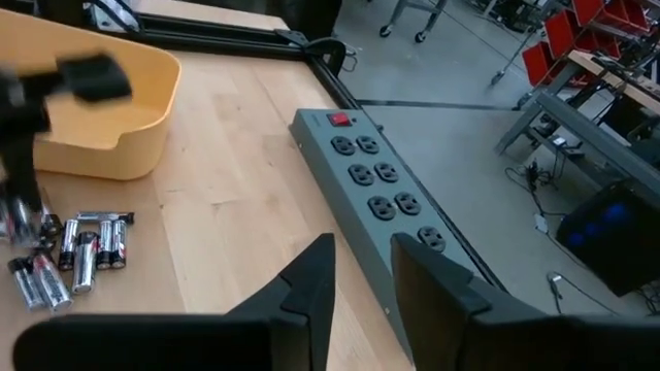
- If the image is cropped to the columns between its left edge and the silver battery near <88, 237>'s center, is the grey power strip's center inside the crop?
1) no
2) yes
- 1) no
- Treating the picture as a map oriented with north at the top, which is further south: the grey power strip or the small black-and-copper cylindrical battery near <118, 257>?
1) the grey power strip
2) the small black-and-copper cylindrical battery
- 2) the small black-and-copper cylindrical battery
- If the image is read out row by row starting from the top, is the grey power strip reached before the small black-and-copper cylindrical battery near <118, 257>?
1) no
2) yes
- 2) yes
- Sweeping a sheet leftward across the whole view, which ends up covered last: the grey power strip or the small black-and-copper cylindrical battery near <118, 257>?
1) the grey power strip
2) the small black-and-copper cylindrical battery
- 2) the small black-and-copper cylindrical battery
